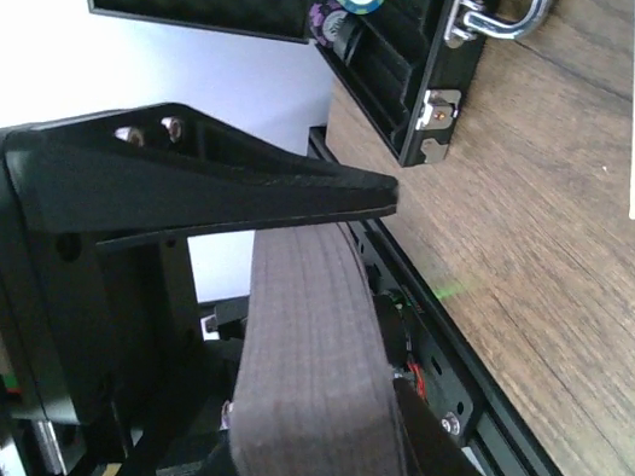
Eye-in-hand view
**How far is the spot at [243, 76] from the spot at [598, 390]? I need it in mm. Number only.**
464

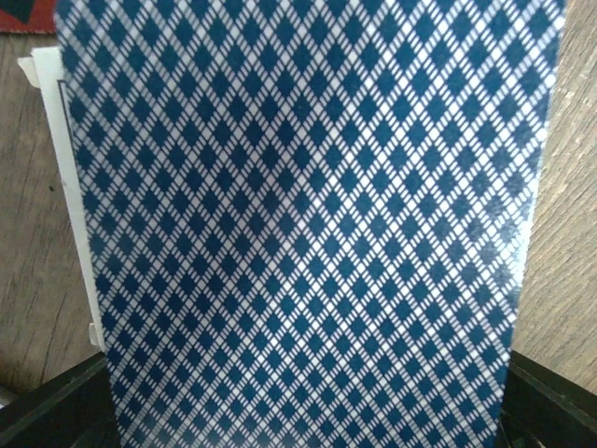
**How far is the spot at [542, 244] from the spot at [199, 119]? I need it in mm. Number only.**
84

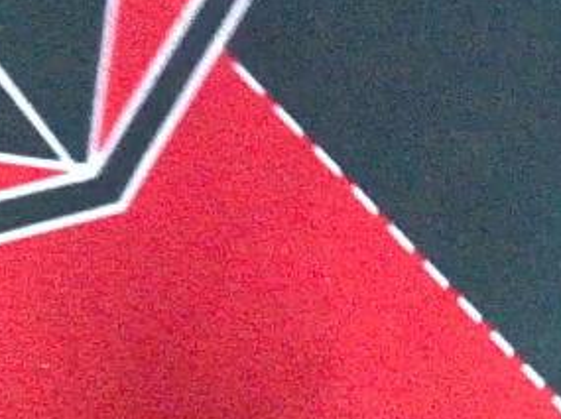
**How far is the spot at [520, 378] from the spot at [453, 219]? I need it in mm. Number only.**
27

